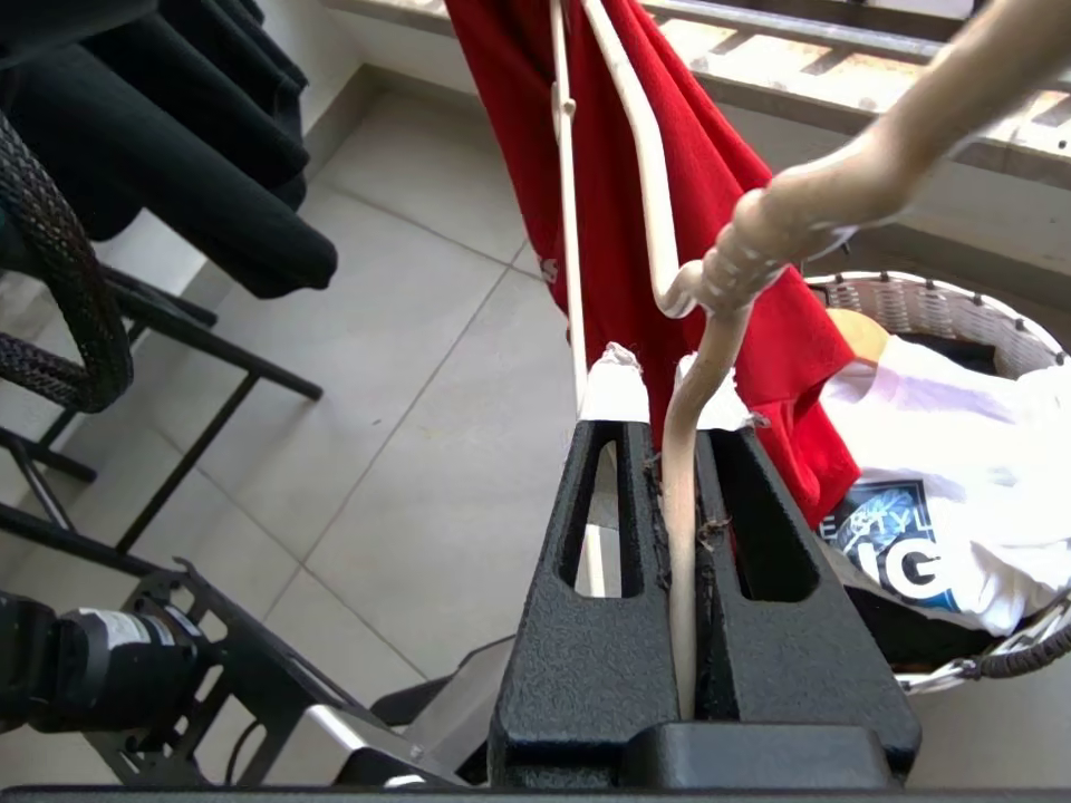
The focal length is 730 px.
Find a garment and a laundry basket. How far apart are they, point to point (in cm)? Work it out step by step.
Garment: at (1022, 464), depth ≈ 53.5 cm
Laundry basket: at (918, 305), depth ≈ 65.4 cm
Difference across the image ≈ 13.6 cm
Depth difference = 65.4 − 53.5 = 11.9 cm
Total distance = √(difference across the image² + depth difference²) = √(13.6² + 11.9²) = 18.1 cm
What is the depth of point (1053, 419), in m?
0.536
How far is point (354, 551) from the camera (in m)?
1.165
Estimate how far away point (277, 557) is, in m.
1.215
